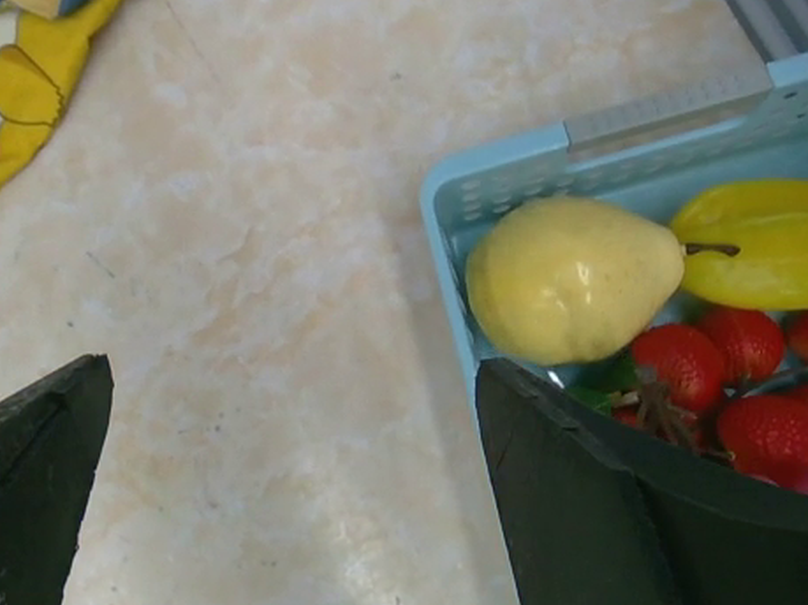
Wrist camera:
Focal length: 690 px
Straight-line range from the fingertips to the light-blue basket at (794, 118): 287 millimeters.
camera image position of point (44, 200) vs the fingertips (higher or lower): Higher.
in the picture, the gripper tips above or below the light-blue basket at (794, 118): Below.
